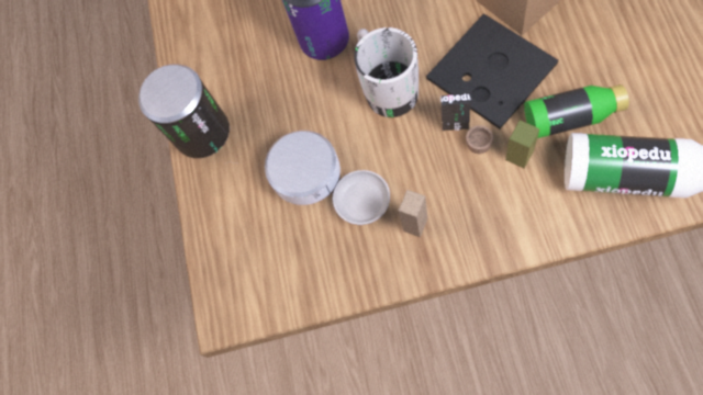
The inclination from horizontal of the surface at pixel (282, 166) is 0 deg.
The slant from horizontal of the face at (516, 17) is 90 deg.
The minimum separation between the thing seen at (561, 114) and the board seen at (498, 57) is 0.010 m.
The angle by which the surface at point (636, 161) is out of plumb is 74 deg.
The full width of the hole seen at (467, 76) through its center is 0.012 m.
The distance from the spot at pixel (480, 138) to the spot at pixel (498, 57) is 0.111 m.
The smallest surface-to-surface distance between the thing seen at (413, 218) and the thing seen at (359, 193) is 0.025 m.
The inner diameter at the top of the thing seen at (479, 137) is 0.025 m.
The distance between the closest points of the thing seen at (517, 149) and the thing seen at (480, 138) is 0.022 m.
